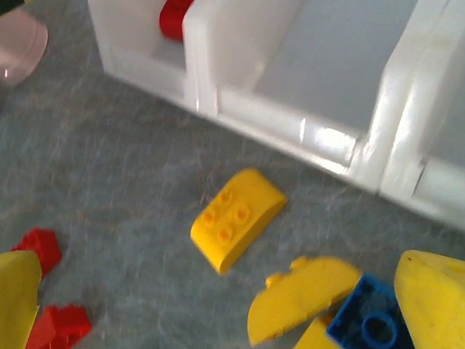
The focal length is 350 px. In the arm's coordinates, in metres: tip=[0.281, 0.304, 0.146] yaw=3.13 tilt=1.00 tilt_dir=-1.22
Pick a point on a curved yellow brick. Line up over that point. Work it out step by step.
Curved yellow brick: at (320, 282)
Going straight down, the gripper lands at: (315, 284)
Error right in the image ≈ 0.003 m
Error up in the image ≈ 0.001 m
Image right, in the arm's axes = (cos(yaw), sin(yaw)) = (cos(3.13), sin(3.13)) = (-1.000, 0.012)
Image up, in the arm's axes = (-sin(yaw), cos(yaw)) = (-0.012, -1.000)
Move = error right * image right + error up * image up = 0.003 * (-1.000, 0.012) + 0.001 * (-0.012, -1.000) = (-0.003, -0.001) m
Goal = tip + move = (0.281, 0.304) + (-0.003, -0.001) = (0.278, 0.303) m
Distance to move = sqrt((-0.003)^2 + (-0.001)^2) = 0.003 m
Lined up before moving (within 0.02 m)? 0.003 < 0.02, so yes
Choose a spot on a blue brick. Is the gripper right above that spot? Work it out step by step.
Blue brick: at (369, 327)
Going straight down, the gripper lands at: (315, 284)
Error right in the image ≈ 0.023 m
Error up in the image ≈ -0.018 m
Image right, in the arm's axes = (cos(yaw), sin(yaw)) = (cos(3.13), sin(3.13)) = (-1.000, 0.012)
Image up, in the arm's axes = (-sin(yaw), cos(yaw)) = (-0.012, -1.000)
Move = error right * image right + error up * image up = 0.023 * (-1.000, 0.012) + (-0.018) * (-0.012, -1.000) = (-0.023, 0.018) m
Goal = tip + move = (0.281, 0.304) + (-0.023, 0.018) = (0.258, 0.322) m
Distance to move = sqrt((-0.023)^2 + 0.018^2) = 0.029 m
Lined up (within 0.02 m)? 0.029 >= 0.02, so no
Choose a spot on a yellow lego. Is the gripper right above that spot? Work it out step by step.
Yellow lego: at (248, 201)
Going straight down, the gripper lands at: (315, 284)
Error right in the image ≈ -0.038 m
Error up in the image ≈ 0.049 m
Image right, in the arm's axes = (cos(yaw), sin(yaw)) = (cos(3.13), sin(3.13)) = (-1.000, 0.012)
Image up, in the arm's axes = (-sin(yaw), cos(yaw)) = (-0.012, -1.000)
Move = error right * image right + error up * image up = -0.038 * (-1.000, 0.012) + 0.049 * (-0.012, -1.000) = (0.037, -0.049) m
Goal = tip + move = (0.281, 0.304) + (0.037, -0.049) = (0.318, 0.255) m
Distance to move = sqrt(0.037^2 + (-0.049)^2) = 0.061 m
Lined up (within 0.02 m)? 0.061 >= 0.02, so no
